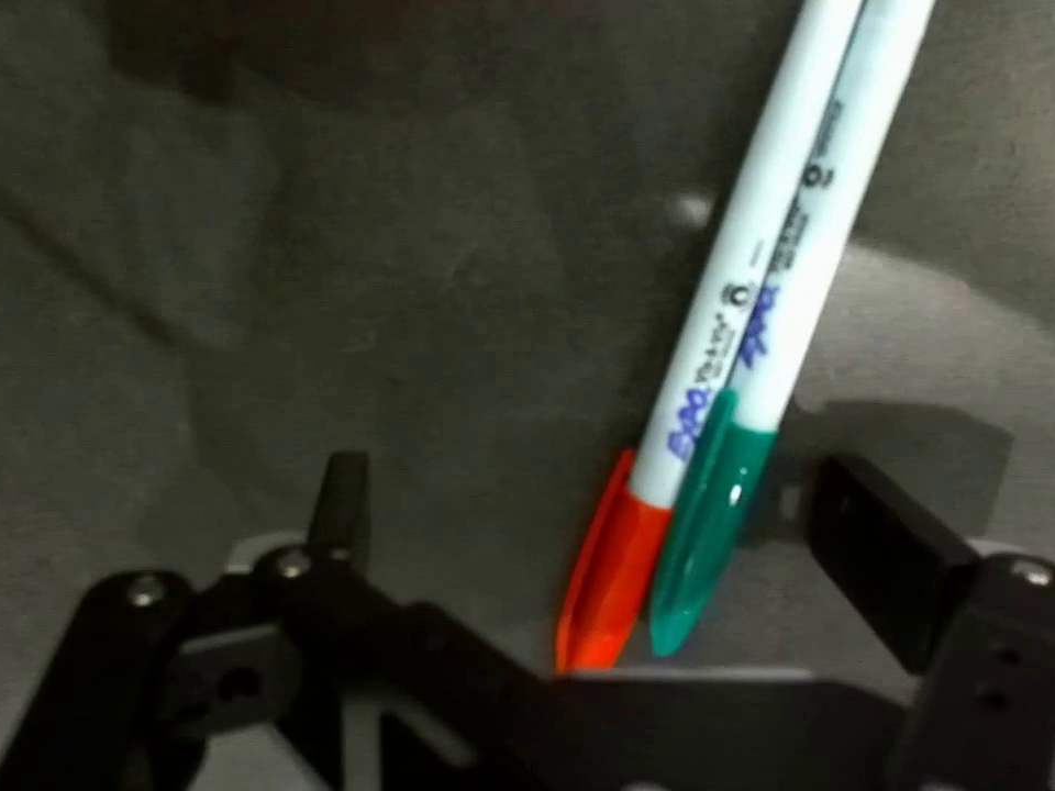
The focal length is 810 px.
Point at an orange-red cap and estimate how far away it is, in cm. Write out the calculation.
Pixel: (621, 547)
Endpoints: (579, 556), (649, 579)
Apparent span = sqrt((649 - 579)^2 + (579 - 556)^2) = 74 px
Actual span: about 1.5 cm
Depth = focal length * actual span / apparent span = 810 * 1.5 / 74 = 16.4 cm
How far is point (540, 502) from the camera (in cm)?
17.2
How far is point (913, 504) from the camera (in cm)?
13.6
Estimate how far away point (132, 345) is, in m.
0.176
